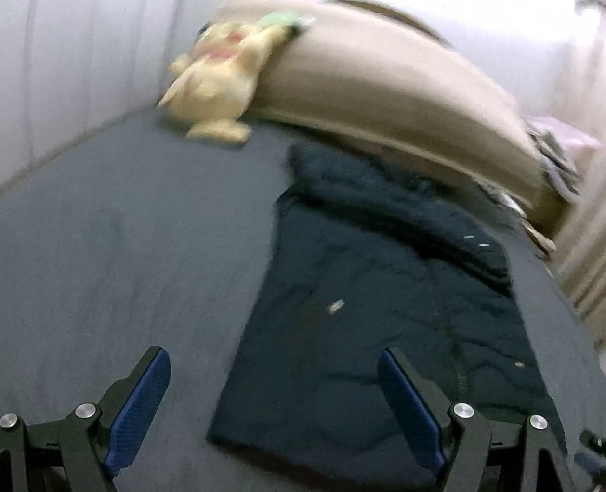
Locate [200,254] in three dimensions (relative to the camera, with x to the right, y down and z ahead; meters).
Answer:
(-0.108, 0.009, 0.296)

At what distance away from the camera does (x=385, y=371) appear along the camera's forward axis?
10.2 centimetres

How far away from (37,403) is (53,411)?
0.63 inches

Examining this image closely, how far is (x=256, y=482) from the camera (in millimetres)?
150

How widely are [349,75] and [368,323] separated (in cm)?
66.0

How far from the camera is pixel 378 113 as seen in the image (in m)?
0.71

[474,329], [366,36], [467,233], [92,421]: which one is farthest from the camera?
[366,36]

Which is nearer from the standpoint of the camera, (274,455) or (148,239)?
(274,455)

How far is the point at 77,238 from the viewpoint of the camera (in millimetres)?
250

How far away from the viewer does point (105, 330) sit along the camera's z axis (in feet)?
0.64

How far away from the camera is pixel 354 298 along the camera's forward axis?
11.73 inches

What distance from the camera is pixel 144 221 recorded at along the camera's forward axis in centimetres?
30.4

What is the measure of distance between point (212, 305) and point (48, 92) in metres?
0.84

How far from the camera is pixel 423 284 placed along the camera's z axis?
1.213 ft

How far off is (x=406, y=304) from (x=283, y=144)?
456 millimetres

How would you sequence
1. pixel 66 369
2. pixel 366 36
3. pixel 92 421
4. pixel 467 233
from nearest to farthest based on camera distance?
pixel 92 421, pixel 66 369, pixel 467 233, pixel 366 36

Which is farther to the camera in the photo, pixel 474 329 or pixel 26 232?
pixel 474 329

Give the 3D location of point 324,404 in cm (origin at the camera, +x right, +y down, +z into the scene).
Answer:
(1.9, 11.7, 19.5)

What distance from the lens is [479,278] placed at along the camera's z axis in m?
0.45

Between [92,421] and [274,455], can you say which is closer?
[92,421]

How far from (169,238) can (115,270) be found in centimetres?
7.3

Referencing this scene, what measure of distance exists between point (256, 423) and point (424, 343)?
0.19 m

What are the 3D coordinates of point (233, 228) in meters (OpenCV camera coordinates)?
(-0.083, -0.022, 0.346)
